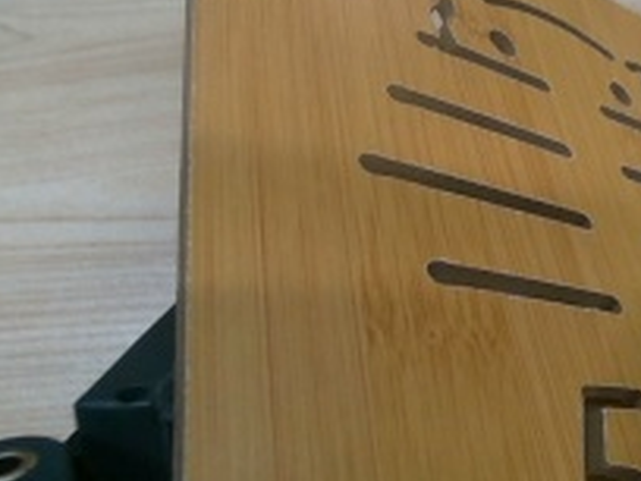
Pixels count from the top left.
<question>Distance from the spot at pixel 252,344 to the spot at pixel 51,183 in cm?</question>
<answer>12.9 cm</answer>
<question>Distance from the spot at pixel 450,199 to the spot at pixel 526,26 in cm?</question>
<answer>6.9 cm</answer>
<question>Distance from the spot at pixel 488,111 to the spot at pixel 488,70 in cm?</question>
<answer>1.3 cm</answer>
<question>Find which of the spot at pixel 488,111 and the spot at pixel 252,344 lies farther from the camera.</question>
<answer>Looks like the spot at pixel 488,111.</answer>
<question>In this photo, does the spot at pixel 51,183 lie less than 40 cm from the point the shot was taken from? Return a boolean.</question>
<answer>true</answer>
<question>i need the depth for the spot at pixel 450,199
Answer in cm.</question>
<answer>The spot at pixel 450,199 sits about 9.4 cm away.</answer>
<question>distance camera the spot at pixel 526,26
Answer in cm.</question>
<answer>Depth: 14.3 cm.</answer>
